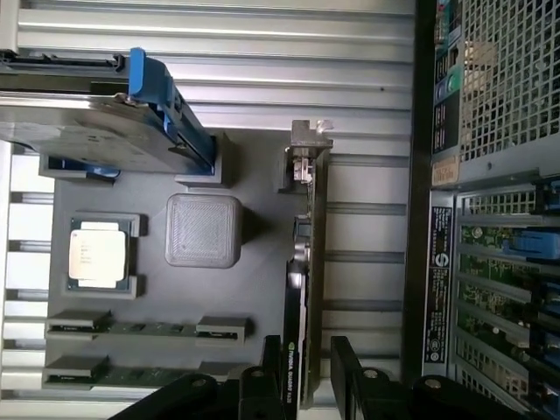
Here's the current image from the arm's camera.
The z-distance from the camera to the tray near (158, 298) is 272 mm.
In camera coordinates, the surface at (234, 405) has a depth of 86 mm.
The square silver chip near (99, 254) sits 256 mm from the camera.
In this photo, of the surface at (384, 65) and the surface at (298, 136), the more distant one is the surface at (384, 65).
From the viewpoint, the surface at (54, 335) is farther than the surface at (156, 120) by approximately 100 mm.
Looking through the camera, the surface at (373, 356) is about 278 mm away.
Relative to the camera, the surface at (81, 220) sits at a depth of 261 mm.
